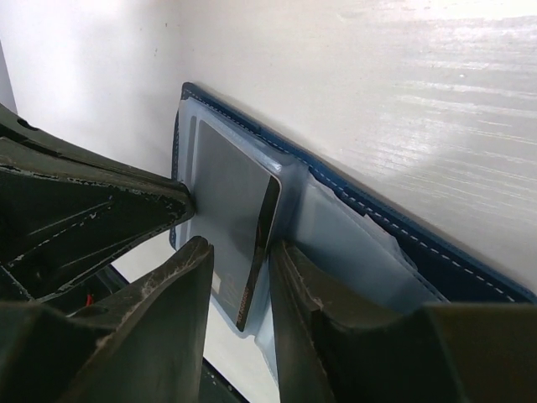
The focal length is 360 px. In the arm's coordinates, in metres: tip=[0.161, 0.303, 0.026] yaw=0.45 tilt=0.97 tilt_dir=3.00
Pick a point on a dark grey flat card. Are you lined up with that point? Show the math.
Dark grey flat card: at (229, 201)
Where the gripper would land if lowered vertically: (245, 242)
Offset right in the image ≈ -0.011 m
Offset up in the image ≈ 0.014 m
Image right, in the arm's axes = (cos(yaw), sin(yaw)) = (cos(0.45), sin(0.45)) = (0.900, 0.435)
Image up, in the arm's axes = (-sin(yaw), cos(yaw)) = (-0.435, 0.900)
Move = offset right × image right + offset up × image up = -0.011 × (0.900, 0.435) + 0.014 × (-0.435, 0.900) = (-0.016, 0.008) m
Goal = tip + move = (0.161, 0.303) + (-0.016, 0.008) = (0.145, 0.311) m
Length of the move = √((-0.016)² + 0.008²) = 0.018 m
Lined up (within 0.02 m)? 0.018 < 0.02, so yes
